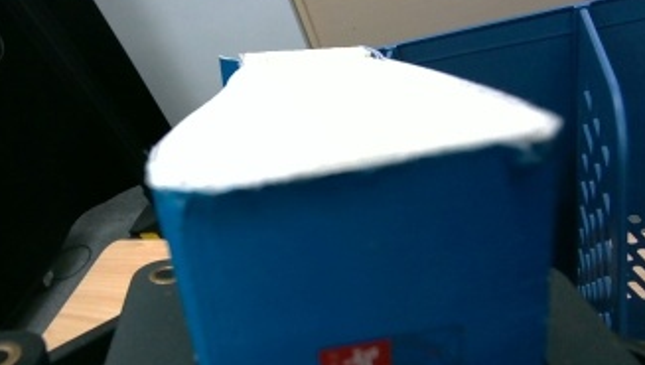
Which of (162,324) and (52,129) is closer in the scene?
(162,324)

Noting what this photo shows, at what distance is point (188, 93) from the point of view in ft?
5.506

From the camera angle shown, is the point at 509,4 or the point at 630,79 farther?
the point at 509,4

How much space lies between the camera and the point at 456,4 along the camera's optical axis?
4.239 feet

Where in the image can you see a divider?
(590, 137)

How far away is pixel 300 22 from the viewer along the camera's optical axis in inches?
56.38

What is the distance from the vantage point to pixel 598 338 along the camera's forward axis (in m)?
0.072

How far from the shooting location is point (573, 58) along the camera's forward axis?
20.7 centimetres

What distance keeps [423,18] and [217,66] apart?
0.746 metres

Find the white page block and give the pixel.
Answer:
(352,117)

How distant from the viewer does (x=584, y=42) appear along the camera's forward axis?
0.608 feet

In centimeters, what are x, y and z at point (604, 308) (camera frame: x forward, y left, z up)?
(20.3, -12.5, -5.6)

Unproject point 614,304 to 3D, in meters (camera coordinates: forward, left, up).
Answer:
(0.183, -0.117, -0.049)

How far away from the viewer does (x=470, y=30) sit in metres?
0.211

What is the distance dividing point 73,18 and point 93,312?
1.126 metres

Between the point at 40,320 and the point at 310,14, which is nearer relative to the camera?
the point at 310,14

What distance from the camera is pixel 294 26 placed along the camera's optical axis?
1.439 m

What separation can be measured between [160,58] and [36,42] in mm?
423

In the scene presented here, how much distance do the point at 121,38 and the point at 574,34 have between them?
169.0 centimetres
